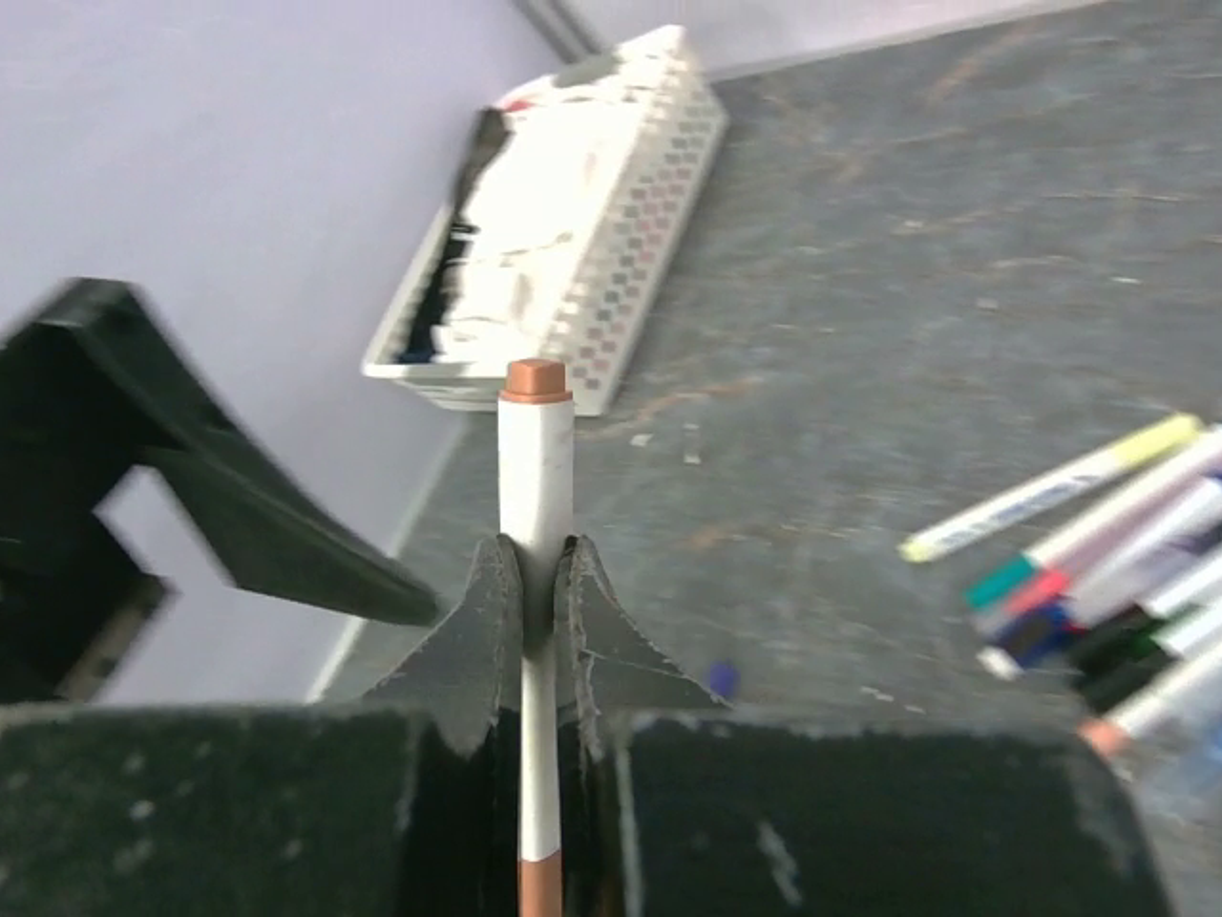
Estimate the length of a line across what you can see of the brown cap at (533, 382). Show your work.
True size ≈ 1.0 cm
Edge pixels: (505, 382), (566, 382)
Size in pixels = 566 - 505 = 61 px
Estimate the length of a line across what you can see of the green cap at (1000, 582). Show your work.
True size ≈ 3.1 cm
Edge pixels: (969, 604), (1032, 562)
Size in pixels = √((1032 - 969)² + (604 - 562)²) = 76 px
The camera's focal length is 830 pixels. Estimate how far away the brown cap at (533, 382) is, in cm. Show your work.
Distance from the camera = focal length · true size / size in pixels = 830 · 1.0 / 61 = 13.6 cm
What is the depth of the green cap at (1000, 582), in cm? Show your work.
Distance from the camera = focal length · true size / size in pixels = 830 · 3.1 / 76 = 33.9 cm
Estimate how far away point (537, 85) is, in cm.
69.2
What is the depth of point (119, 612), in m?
0.234
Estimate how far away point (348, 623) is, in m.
0.662
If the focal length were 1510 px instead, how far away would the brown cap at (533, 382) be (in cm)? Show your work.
Distance from the camera = focal length · true size / size in pixels = 1510 · 1.0 / 61 = 24.8 cm
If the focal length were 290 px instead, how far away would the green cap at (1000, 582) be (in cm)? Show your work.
Distance from the camera = focal length · true size / size in pixels = 290 · 3.1 / 76 = 11.8 cm
